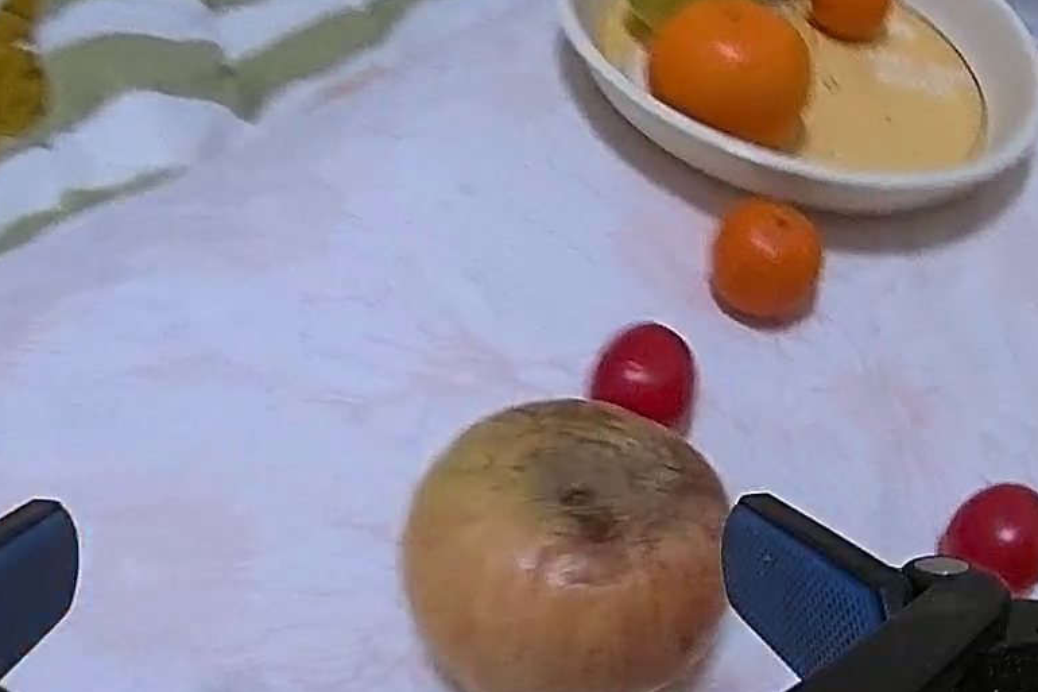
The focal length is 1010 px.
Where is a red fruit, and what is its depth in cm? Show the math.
Position in the image: (646, 371)
Opposite edges: (602, 353), (693, 387)
Span in pixels = sqrt((693 - 602)^2 + (387 - 353)^2) = 97 px
Physical span ≈ 2.7 cm
Depth = focal length * physical span / span in pixels = 1010 * 2.7 / 97 = 28.1 cm
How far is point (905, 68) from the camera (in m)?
0.373
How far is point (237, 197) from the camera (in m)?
0.343
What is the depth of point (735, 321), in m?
0.297
